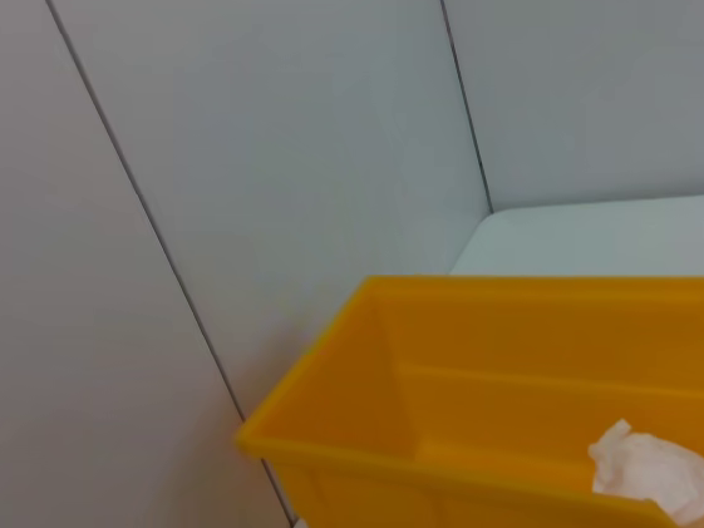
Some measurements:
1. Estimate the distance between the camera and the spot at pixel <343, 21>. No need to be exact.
Roughly 0.52 meters.
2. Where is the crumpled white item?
Inside the open bin
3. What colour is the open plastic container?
The container is yellow-orange.
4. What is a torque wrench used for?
It is used to tighten a bolt or nut to a set torque.
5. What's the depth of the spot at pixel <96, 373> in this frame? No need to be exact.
Close to 0.34 meters.
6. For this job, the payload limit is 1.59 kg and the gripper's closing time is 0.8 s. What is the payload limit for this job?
The payload limit is 1.59 kg.
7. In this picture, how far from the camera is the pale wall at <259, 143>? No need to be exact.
The depth is 0.44 meters.
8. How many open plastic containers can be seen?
One
